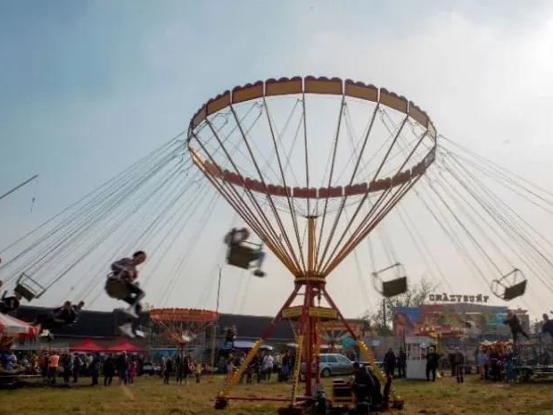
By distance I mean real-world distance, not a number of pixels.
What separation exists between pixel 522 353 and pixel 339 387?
22.3 m

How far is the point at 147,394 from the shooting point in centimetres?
2421

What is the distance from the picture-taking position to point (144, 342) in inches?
2468

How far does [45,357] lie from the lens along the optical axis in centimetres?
3532

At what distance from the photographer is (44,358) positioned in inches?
1406

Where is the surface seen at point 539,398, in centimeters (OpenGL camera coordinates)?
(893, -649, -1928)

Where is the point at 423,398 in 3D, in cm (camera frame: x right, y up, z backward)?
(524, -681, -2032)

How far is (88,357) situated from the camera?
4251 cm

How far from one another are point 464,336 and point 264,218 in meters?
35.6

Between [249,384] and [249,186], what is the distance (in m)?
16.1

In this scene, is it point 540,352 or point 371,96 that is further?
point 540,352

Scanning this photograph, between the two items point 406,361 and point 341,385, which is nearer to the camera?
point 341,385

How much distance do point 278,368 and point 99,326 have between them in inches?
1121

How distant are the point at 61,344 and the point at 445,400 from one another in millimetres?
50351

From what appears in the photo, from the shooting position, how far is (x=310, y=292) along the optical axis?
18030 mm

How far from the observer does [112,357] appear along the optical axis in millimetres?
32202

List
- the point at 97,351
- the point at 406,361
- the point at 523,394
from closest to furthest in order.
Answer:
the point at 523,394, the point at 406,361, the point at 97,351

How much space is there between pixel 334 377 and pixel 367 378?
2215 centimetres

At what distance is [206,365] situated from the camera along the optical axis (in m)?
50.2

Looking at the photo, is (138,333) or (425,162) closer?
(138,333)

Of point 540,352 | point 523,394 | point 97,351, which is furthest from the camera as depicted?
point 97,351

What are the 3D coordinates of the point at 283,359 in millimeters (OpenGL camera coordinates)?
(434, -9743, -36749)

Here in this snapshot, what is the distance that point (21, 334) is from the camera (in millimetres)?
27080
